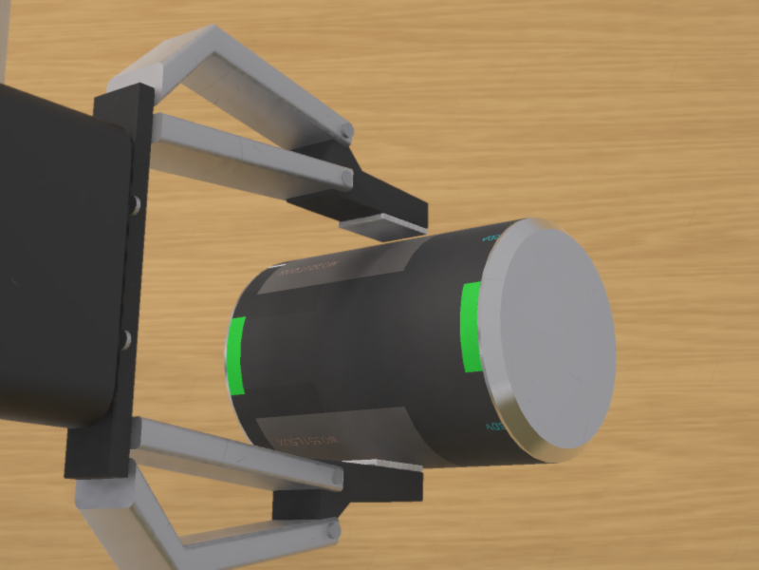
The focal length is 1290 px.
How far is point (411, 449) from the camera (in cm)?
39.4
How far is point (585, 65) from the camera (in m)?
1.612
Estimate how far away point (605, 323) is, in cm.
40.9
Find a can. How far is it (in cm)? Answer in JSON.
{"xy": [428, 351], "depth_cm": 37.2}
